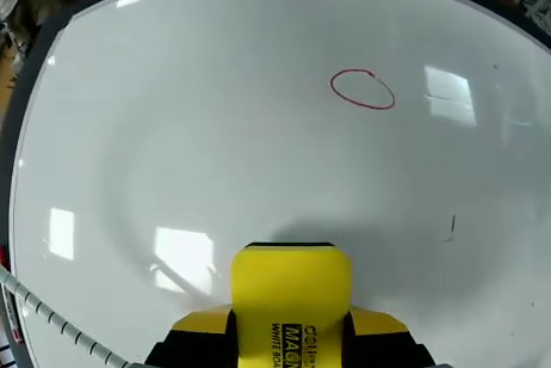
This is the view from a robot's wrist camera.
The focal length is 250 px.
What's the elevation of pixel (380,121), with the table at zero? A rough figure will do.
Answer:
0 millimeters.
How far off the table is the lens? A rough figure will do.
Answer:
147 millimeters.
